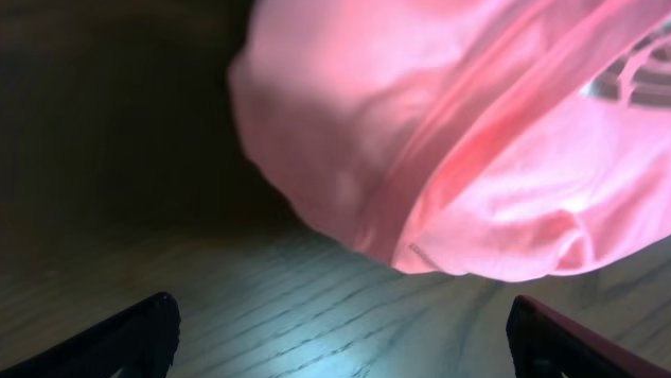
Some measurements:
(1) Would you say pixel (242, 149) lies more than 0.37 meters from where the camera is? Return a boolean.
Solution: False
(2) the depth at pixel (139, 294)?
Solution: 0.148 meters.
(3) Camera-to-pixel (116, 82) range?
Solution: 0.148 meters.
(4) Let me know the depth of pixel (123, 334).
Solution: 0.072 meters.
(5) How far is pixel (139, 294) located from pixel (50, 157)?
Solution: 0.068 meters.
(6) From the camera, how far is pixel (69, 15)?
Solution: 0.145 meters.
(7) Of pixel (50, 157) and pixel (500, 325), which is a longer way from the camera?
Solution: Pixel (500, 325).
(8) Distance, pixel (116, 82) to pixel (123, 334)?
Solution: 0.119 meters.
